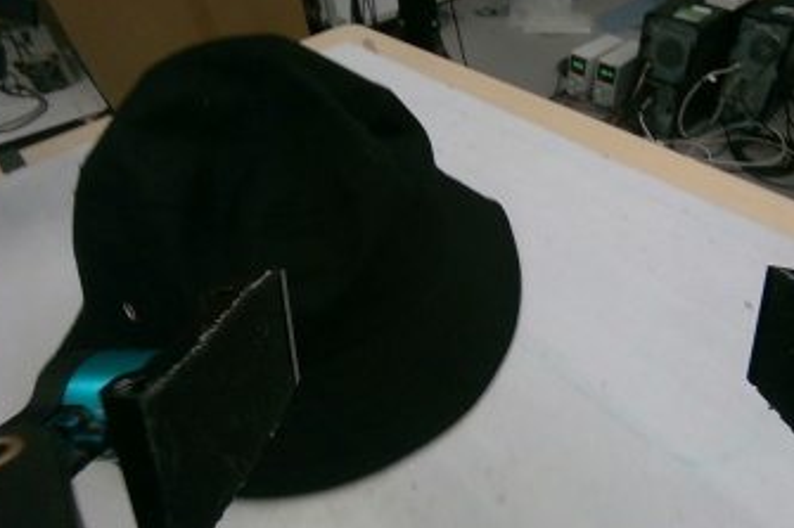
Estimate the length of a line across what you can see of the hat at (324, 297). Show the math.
Physical size: about 22.5 cm
Opposite edges: (110, 126), (465, 410)
Apparent size = sqrt((465 - 110)^2 + (410 - 126)^2) = 455 px
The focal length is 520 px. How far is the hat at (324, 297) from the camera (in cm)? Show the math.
Depth = focal length * physical size / apparent size = 520 * 22.5 / 455 = 25.7 cm
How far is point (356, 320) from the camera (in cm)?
25.8
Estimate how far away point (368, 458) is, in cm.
26.6
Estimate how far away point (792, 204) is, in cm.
40.4
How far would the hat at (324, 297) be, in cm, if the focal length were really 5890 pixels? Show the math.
Depth = focal length * physical size / apparent size = 5890 * 22.5 / 455 = 291.3 cm
